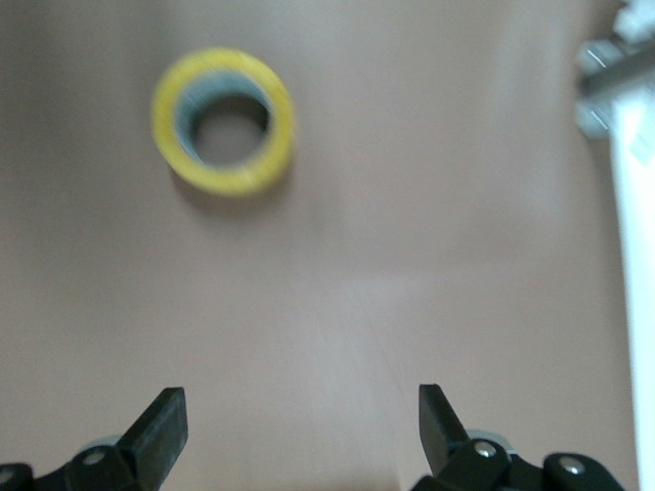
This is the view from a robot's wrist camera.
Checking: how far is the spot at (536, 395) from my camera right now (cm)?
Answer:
39.2 centimetres
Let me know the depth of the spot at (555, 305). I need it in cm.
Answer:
38.9 centimetres
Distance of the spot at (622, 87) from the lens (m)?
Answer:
0.345 metres
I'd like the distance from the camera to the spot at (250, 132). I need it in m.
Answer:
0.354 metres
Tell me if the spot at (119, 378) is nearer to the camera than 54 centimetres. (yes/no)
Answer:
yes
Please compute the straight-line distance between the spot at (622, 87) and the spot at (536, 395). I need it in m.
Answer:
0.297 metres
